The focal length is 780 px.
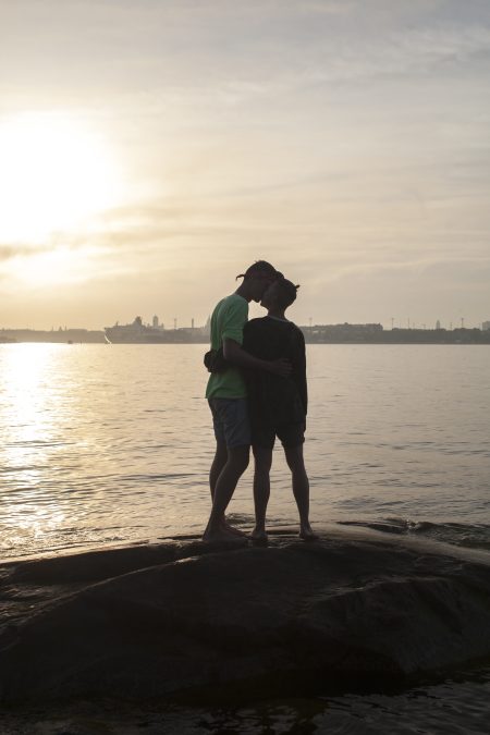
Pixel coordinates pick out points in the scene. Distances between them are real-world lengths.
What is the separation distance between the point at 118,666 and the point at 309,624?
4.21 feet

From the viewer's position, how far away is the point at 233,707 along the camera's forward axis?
490cm

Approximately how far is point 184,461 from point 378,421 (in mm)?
11294

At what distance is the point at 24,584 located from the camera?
5828 millimetres

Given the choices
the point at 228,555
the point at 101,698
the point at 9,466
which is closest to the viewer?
the point at 101,698

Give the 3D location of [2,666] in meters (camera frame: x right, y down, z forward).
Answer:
(-1.54, 1.91, 4.96)

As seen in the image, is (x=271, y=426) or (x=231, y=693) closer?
(x=231, y=693)

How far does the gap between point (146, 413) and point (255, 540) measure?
2659 centimetres

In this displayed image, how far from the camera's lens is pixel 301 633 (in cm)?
520

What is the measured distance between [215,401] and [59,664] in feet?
7.94

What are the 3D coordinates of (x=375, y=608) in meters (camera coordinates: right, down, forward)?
(0.91, 1.67, 5.42)

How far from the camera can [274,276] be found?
21.2 ft

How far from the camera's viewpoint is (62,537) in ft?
33.5

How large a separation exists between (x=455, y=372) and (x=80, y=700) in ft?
232

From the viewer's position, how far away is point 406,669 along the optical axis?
530 centimetres

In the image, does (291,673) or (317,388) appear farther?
(317,388)

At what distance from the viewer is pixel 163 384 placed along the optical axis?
57656 mm

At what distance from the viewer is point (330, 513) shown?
12.2m

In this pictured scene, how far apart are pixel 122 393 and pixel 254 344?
41225 millimetres

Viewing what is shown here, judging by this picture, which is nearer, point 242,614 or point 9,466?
point 242,614

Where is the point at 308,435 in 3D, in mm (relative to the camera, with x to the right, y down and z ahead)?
(1989, 2108, 24328)

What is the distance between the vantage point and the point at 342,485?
15.0 meters

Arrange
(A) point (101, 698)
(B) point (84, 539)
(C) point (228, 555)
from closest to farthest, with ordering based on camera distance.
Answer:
(A) point (101, 698), (C) point (228, 555), (B) point (84, 539)
